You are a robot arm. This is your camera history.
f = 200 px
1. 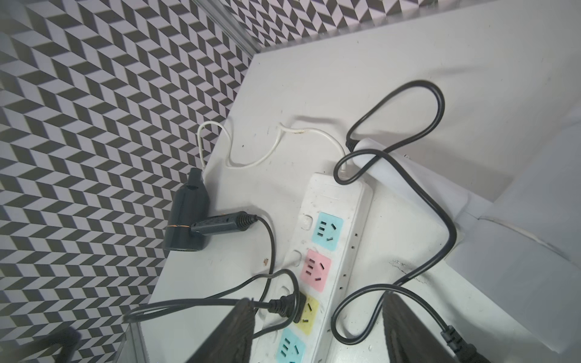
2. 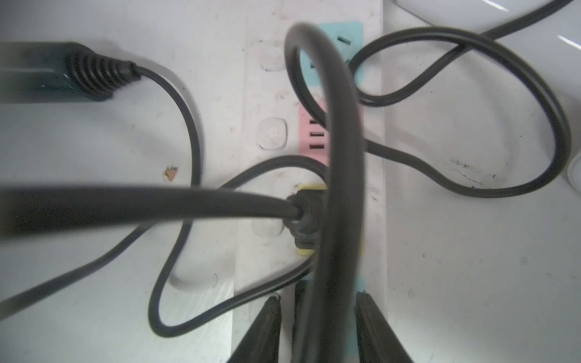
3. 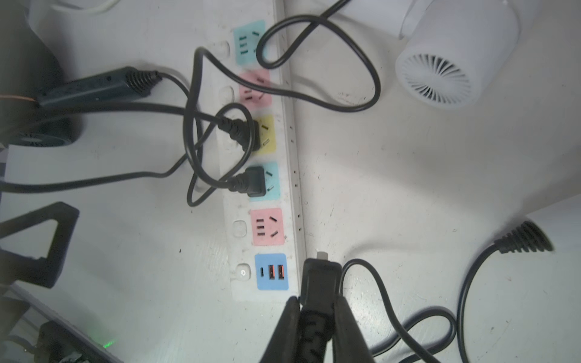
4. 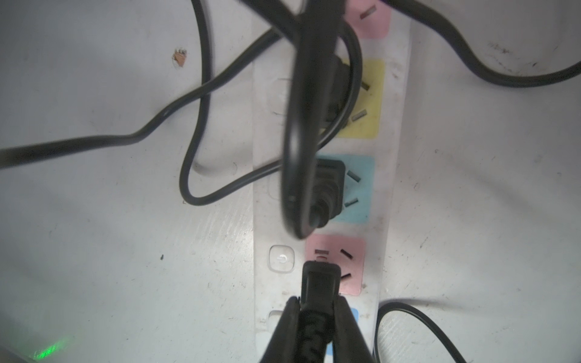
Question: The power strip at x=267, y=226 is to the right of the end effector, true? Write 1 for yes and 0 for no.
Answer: 0

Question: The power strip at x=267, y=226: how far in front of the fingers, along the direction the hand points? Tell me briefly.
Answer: 0.039 m along the approach axis.

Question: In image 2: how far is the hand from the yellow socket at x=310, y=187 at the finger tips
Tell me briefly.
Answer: 0.052 m.

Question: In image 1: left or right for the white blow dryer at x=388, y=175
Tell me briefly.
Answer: Easy: right.

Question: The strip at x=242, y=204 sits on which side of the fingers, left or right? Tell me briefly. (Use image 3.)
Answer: Left, judging by the image.

